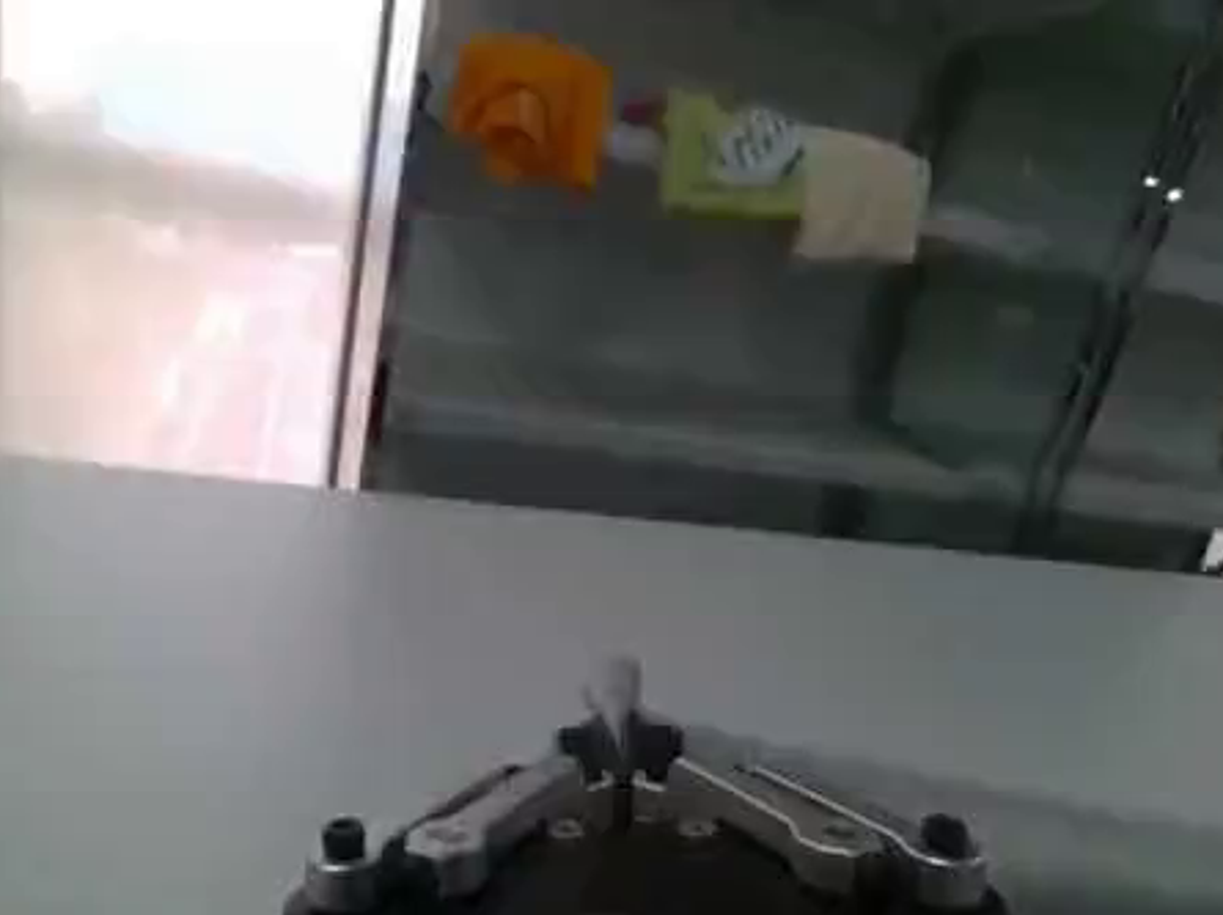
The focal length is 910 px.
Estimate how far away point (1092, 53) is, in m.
1.26
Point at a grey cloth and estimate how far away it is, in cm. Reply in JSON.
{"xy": [1172, 913], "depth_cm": 34.2}
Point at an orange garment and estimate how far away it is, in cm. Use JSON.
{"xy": [531, 100], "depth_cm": 100.0}
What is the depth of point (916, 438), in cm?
151.5
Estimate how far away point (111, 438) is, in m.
1.63
